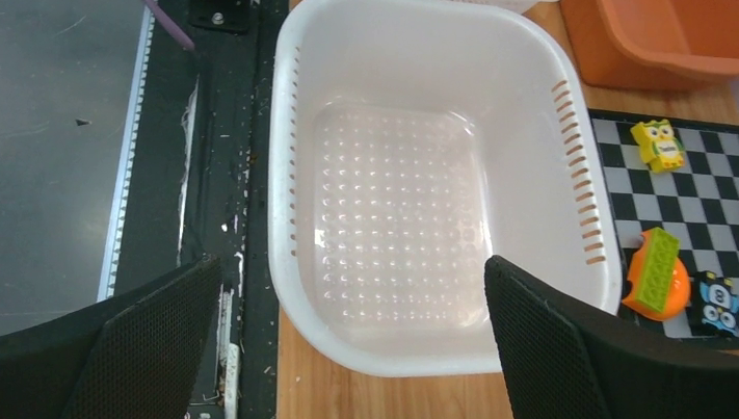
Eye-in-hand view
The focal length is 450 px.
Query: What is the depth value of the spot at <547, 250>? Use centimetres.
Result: 43.8 cm
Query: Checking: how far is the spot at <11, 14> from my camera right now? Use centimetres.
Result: 48.0 cm
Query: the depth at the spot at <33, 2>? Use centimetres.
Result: 49.0 cm
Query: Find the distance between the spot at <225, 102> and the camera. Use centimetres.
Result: 50.6 cm
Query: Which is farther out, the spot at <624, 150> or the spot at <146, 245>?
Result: The spot at <624, 150>
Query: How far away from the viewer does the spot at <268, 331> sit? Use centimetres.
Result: 44.4 cm
